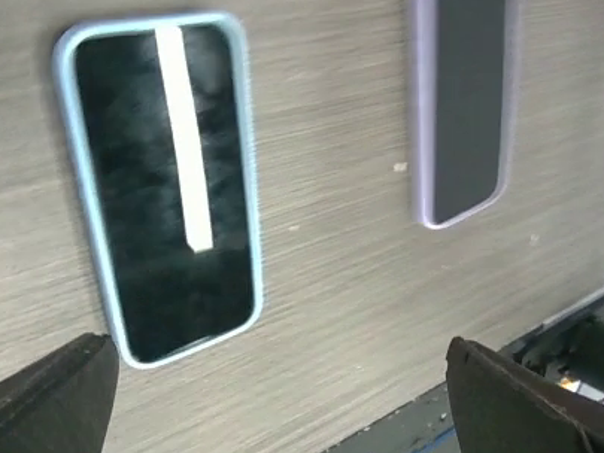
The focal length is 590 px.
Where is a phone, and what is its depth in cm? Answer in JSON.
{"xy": [154, 90], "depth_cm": 23.4}
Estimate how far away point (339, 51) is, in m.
0.29
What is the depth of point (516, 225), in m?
0.45
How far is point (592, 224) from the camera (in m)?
0.53
